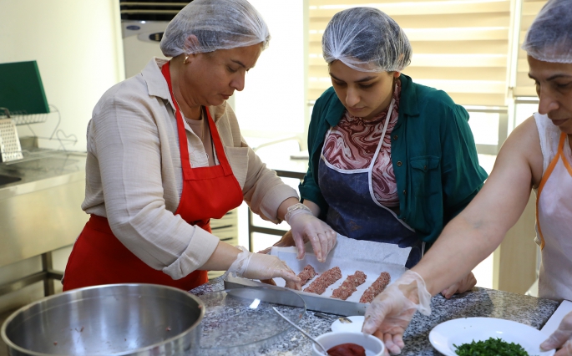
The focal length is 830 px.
closest between the woman in green jacket @ [386, 143] and the metal baking tray @ [308, 299]	metal baking tray
lens-to-spot at pixel [546, 215] distance (m)	1.98
the spot at pixel [108, 148] camera distance (m)	2.00
distance from camera to the disposable plastic glove @ [261, 267] (m)	2.03
line length the metal baking tray @ [308, 299] to the spot at pixel [154, 102] (m)	0.63
